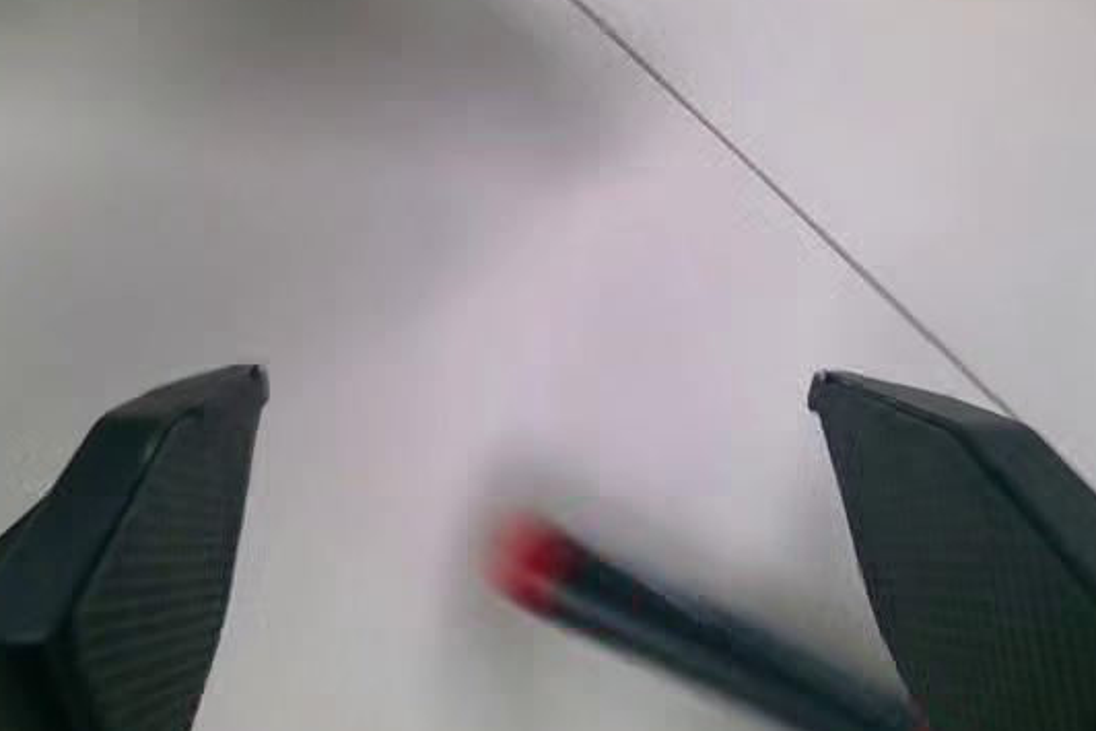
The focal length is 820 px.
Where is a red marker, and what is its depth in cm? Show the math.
Position in the image: (717, 645)
Edge pixels: (718, 692), (752, 621)
Apparent size = sqrt((752 - 718)^2 + (692 - 621)^2) = 79 px
Actual size: about 1.6 cm
Depth = focal length * actual size / apparent size = 820 * 1.6 / 79 = 16.6 cm
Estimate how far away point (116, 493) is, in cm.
6.5
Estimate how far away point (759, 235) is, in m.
0.227
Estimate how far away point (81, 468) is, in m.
0.068
